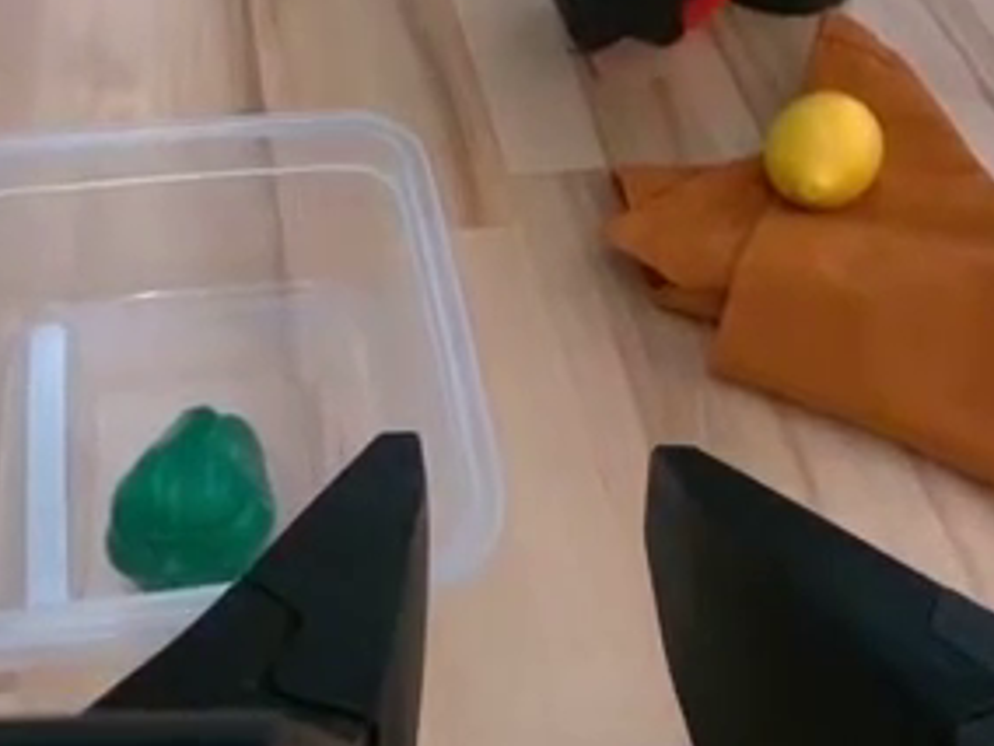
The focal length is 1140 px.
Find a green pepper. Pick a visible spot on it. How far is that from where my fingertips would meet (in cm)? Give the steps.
Where the fingertips would meet: at (529, 494), depth ≈ 10.9 cm
Green pepper: at (194, 502), depth ≈ 30.8 cm
Forward = object depth - fingertip depth = 30.8 - 10.9 = 19.9 cm
Right of the fingertips ≈ -7.1 cm
Down from the fingertips ≈ 3.6 cm
Straight-line distance = √(forward² + right² + down²) = √(19.9² + (-7.1)² + 3.6²) = 21.4 cm
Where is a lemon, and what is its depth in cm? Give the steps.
Position in the image: (824, 141)
Edges: (764, 150), (883, 150)
Size in the image = 883 - 764 = 119 px
Actual size ≈ 4.4 cm
Depth = focal length × actual size / size in the image = 1140 × 4.4 / 119 = 42.2 cm
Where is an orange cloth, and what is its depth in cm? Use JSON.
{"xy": [918, 309], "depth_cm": 38.2}
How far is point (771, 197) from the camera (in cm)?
44.7
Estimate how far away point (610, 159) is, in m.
0.472
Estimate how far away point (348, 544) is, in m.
0.082
